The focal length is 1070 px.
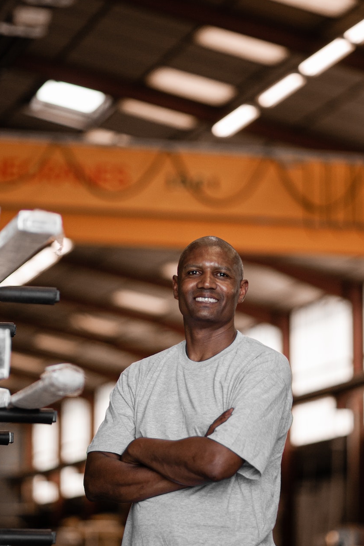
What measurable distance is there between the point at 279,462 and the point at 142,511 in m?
0.38

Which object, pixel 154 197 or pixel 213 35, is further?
pixel 213 35

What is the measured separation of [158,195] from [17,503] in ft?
82.1

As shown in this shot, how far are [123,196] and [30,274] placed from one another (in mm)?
6531

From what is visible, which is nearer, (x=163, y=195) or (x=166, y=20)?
(x=163, y=195)

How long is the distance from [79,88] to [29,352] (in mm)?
14784

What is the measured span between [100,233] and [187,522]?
10080 mm

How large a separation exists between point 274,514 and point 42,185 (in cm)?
964

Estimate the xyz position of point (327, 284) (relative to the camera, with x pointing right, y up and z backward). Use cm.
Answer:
(288, -23, -2134)

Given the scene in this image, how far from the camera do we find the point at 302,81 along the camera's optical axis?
14.2m

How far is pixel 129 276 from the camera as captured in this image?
904 inches

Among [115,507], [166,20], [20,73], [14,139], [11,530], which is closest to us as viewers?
[11,530]

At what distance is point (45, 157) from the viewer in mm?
12006

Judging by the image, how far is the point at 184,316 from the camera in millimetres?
2798

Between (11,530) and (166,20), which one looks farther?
(166,20)

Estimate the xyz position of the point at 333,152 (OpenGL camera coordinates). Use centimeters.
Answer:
(242, 192, -1716)

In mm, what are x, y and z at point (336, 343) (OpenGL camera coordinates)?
(3145, -1443, -21894)

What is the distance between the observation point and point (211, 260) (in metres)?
2.76

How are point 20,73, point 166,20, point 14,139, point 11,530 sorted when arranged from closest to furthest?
point 11,530
point 14,139
point 166,20
point 20,73

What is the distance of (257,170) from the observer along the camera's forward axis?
1251 cm

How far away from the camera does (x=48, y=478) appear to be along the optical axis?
110ft

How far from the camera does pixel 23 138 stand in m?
12.1

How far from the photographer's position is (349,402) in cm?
2029
